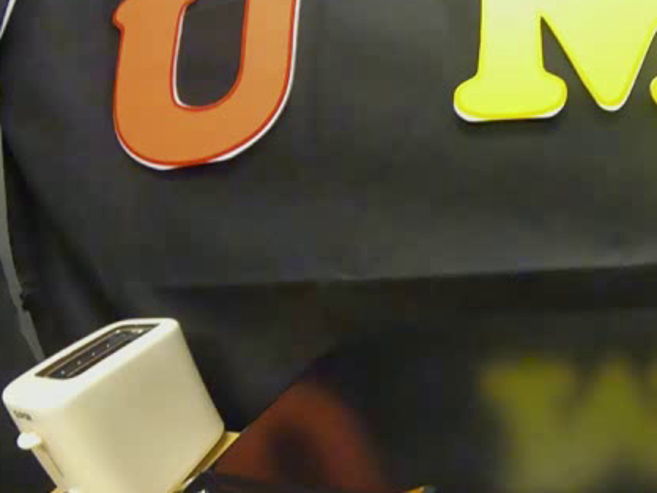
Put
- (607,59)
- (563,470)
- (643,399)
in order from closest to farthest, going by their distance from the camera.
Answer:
1. (563,470)
2. (643,399)
3. (607,59)

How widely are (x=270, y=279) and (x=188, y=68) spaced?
301 millimetres

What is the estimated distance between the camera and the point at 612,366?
0.643 ft

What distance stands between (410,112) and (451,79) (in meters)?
0.054

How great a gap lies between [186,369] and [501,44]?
481 millimetres

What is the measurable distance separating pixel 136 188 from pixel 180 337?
218 mm

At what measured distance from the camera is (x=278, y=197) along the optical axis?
0.530 m

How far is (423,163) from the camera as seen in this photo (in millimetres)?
473

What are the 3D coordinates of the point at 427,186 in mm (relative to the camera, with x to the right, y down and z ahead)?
(93, -65, 473)

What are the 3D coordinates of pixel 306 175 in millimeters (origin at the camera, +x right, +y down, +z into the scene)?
(-26, -80, 518)

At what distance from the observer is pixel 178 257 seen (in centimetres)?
58.2

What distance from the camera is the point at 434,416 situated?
0.646 ft

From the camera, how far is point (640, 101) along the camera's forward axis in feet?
1.280

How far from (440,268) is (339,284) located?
10.5 centimetres

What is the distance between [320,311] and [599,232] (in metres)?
0.292

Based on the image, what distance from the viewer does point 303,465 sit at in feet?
0.605

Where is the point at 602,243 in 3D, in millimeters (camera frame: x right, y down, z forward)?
(249, -5, 411)

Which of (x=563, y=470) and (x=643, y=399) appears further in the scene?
(x=643, y=399)

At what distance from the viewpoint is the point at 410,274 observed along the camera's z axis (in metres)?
0.482

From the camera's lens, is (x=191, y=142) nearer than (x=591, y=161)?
No

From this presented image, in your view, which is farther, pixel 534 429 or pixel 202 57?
pixel 202 57

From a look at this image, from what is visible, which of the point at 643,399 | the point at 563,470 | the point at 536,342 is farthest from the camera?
the point at 536,342

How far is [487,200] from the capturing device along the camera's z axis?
0.452m
